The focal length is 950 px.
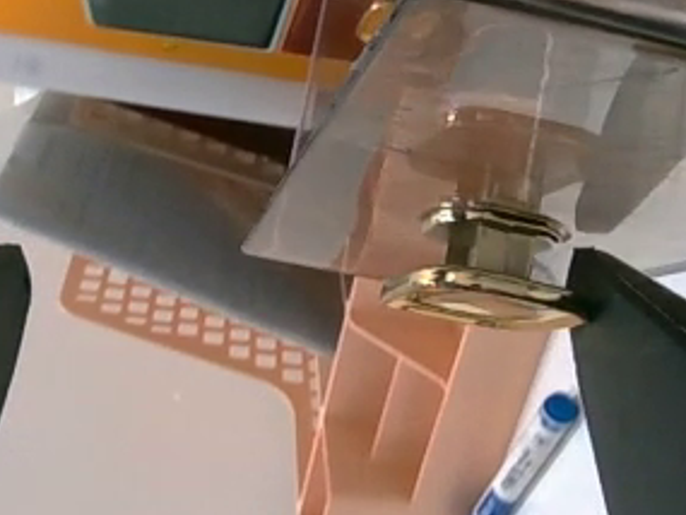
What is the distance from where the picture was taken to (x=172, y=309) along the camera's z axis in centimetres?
76.4

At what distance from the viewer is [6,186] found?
528mm

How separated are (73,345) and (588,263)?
0.90m

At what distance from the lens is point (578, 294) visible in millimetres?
143

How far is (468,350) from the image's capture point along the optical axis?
47.9 cm

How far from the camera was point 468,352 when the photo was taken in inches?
18.90

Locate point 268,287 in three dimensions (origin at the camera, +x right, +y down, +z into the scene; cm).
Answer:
(-4.5, 1.7, 57.2)

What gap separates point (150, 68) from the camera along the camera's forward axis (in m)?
0.46

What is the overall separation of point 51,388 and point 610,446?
889 mm

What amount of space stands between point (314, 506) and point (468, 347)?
7.49 inches

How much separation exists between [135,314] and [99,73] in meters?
0.33

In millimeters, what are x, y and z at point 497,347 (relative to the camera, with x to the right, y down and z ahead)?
(76, 44, 479)

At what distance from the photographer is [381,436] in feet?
1.78

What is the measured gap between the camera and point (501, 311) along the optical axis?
148mm

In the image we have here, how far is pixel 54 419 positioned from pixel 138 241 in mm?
456

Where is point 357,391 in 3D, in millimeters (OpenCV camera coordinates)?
(8, 76, 562)

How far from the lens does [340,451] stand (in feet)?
1.83

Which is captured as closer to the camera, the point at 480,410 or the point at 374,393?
the point at 480,410

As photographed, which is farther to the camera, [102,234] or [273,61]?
[102,234]

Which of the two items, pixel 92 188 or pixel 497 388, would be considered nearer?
pixel 497 388

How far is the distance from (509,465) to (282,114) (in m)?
0.21
